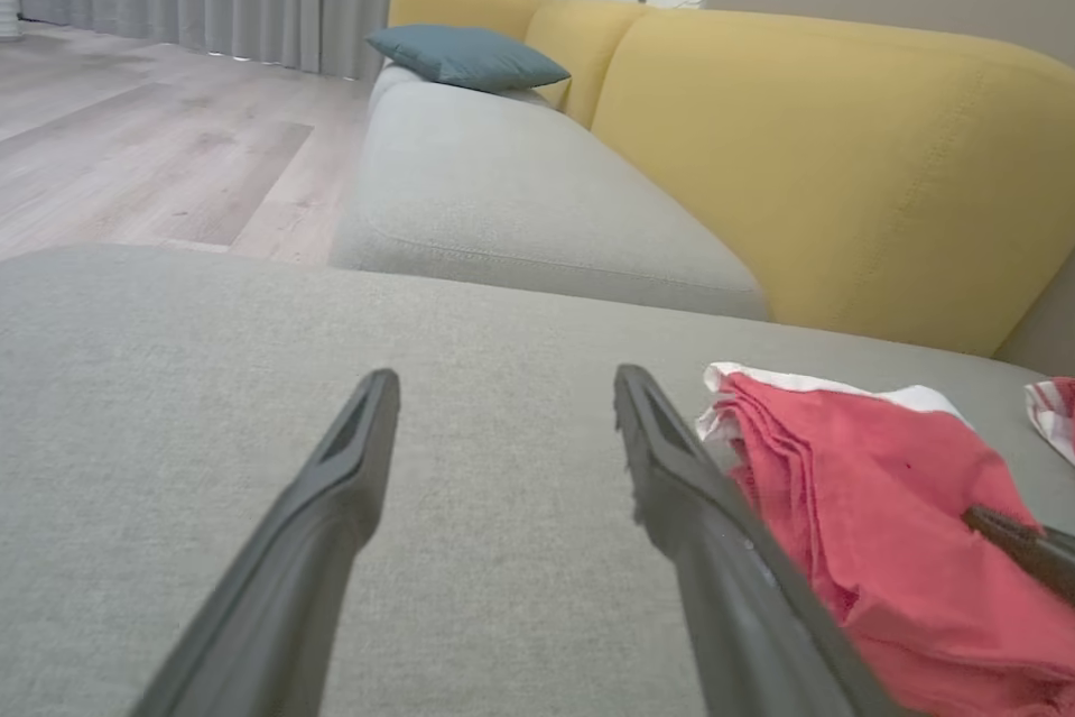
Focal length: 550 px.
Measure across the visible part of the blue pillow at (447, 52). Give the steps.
True size ≈ 64.5 cm
Endpoints: (368, 37), (568, 76)
Apparent size = √((568 - 368)² + (76 - 37)²) = 204 px
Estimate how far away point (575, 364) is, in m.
0.358
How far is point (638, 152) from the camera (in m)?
1.260
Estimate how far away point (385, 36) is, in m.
1.712
